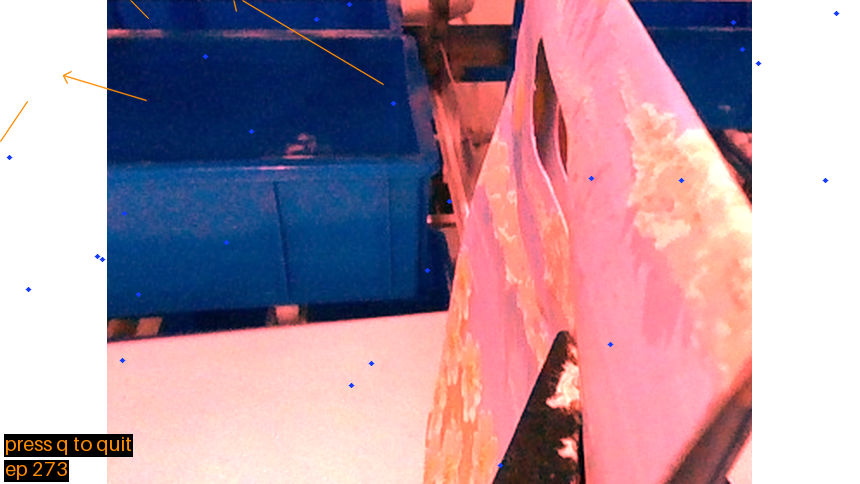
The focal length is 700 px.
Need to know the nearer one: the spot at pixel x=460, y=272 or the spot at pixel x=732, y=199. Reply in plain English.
The spot at pixel x=732, y=199, by the look of it.
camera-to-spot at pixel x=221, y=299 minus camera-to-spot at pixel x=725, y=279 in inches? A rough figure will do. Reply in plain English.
By about 25 in.
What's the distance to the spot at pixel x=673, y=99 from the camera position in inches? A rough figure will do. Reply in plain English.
I'd estimate 3 in.
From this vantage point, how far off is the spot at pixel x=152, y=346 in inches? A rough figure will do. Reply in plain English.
That's 25 in.
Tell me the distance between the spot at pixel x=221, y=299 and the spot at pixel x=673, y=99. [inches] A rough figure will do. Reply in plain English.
Approximately 26 in.
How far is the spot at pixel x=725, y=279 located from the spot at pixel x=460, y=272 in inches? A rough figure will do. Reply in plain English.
Just about 6 in.
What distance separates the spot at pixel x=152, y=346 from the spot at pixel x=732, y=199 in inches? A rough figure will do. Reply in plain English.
Estimated: 25 in.
